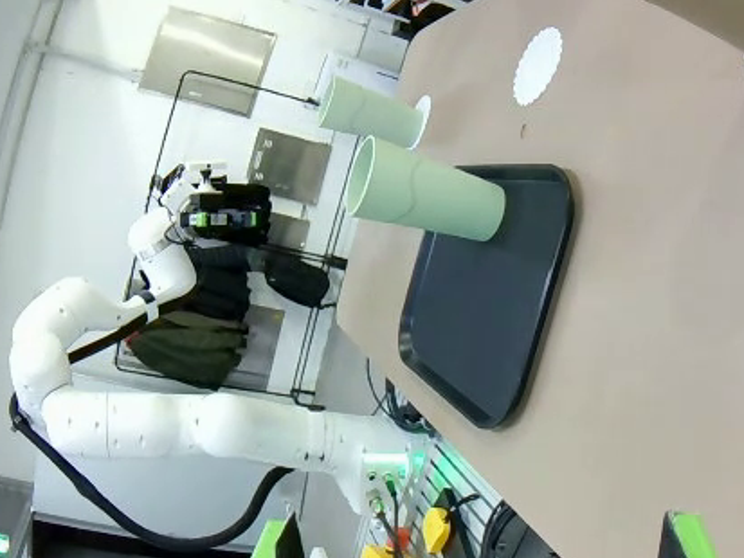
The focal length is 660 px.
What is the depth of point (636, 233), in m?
0.50
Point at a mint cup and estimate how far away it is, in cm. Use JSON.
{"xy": [400, 188], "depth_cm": 63.4}
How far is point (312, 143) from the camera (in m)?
4.27
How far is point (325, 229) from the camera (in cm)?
449.5
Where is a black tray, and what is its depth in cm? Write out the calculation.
Position in the image: (476, 305)
Endpoints: (448, 402), (517, 166)
Span in pixels = √((517 - 448)² + (402 - 166)²) = 246 px
Physical span ≈ 26.4 cm
Distance = focal length · physical span / span in pixels = 660 · 26.4 / 246 = 70.8 cm
